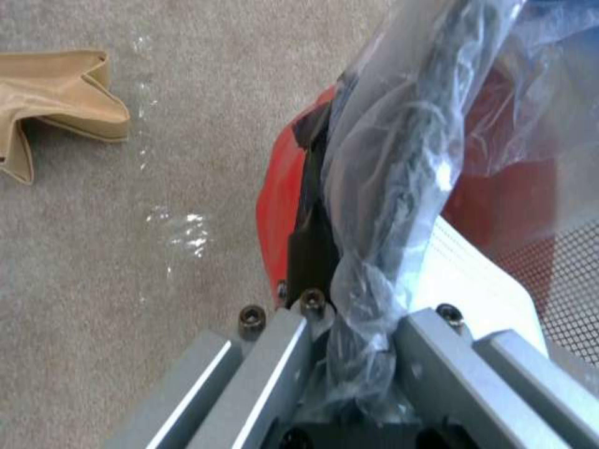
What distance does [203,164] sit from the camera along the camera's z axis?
391 millimetres

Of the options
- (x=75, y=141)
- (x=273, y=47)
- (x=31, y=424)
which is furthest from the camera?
(x=273, y=47)

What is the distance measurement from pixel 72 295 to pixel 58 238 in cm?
4.6

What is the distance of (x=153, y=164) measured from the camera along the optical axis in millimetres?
363

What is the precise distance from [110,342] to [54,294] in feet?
0.207

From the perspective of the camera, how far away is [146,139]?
0.364 m

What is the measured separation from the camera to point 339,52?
21.16 inches

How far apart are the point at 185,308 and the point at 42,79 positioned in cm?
21.9

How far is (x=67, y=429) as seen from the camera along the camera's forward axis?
0.940ft

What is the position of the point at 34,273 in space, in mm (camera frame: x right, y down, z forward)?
(-259, 36, 296)

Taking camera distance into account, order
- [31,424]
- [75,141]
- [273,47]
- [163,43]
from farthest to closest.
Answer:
[273,47] → [163,43] → [75,141] → [31,424]

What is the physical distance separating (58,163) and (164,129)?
11.2 cm

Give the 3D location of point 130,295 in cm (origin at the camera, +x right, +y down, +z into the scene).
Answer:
(-18.4, 5.9, 33.2)

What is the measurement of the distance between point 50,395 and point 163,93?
10.66 inches

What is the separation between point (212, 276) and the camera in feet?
1.230

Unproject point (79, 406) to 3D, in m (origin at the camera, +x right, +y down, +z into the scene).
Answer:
(-0.214, 0.133, 0.295)

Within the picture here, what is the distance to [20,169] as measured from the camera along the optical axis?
0.289 metres

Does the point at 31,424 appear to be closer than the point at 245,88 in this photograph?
Yes

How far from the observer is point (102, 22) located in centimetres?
36.0

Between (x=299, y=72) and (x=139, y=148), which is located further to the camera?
(x=299, y=72)

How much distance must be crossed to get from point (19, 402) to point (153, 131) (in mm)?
239

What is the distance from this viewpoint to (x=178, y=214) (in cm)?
36.8

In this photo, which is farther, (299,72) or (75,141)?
(299,72)
